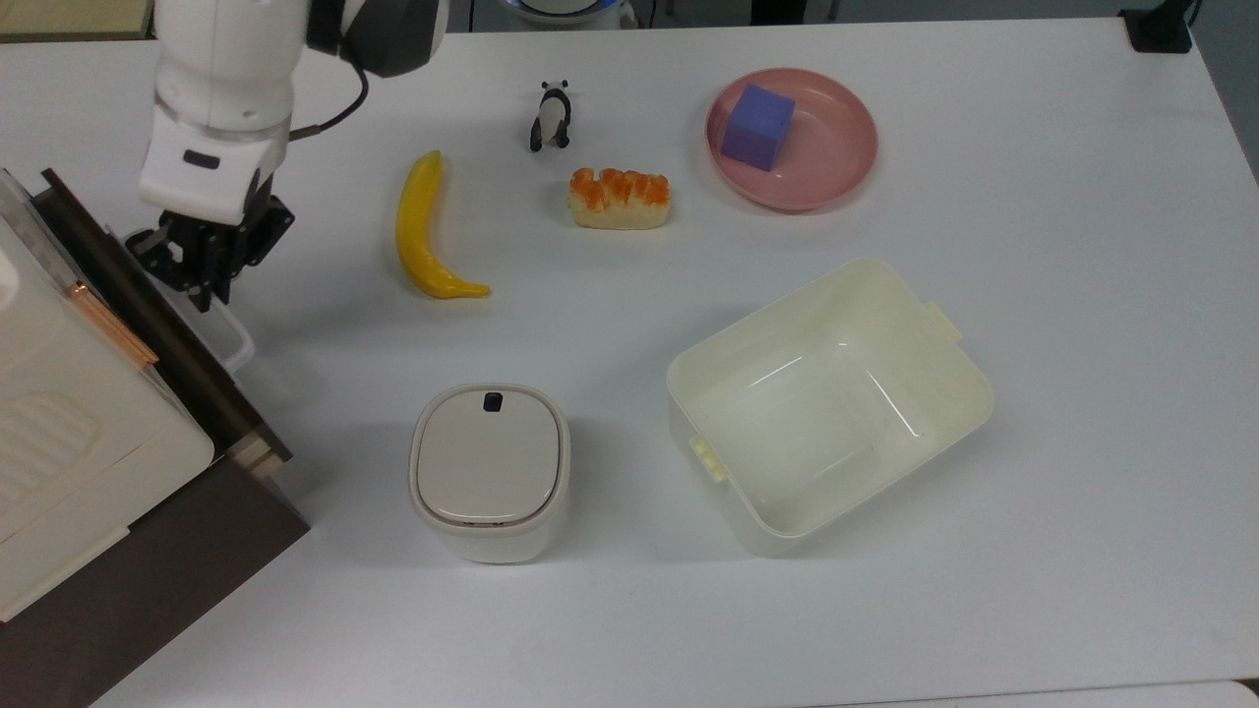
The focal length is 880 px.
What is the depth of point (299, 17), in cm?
54.0
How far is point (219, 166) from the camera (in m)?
0.575
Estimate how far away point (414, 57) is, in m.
0.634
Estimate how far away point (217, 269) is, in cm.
74.0
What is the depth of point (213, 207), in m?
0.567
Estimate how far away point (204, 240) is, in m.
0.673
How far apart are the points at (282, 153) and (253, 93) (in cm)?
7.3
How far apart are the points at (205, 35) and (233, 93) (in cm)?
4.3
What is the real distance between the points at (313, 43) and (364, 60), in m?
0.036
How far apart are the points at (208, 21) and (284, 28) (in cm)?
4.3
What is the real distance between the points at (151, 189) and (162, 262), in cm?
13.0
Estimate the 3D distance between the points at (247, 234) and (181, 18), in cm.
21.6
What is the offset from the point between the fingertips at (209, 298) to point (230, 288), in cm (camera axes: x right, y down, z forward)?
1.9, -0.8, -0.1
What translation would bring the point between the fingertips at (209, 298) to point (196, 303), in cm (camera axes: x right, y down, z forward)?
-0.1, 0.5, -2.1
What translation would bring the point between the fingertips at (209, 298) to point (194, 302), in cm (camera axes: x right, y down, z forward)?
-0.2, 0.5, -2.2
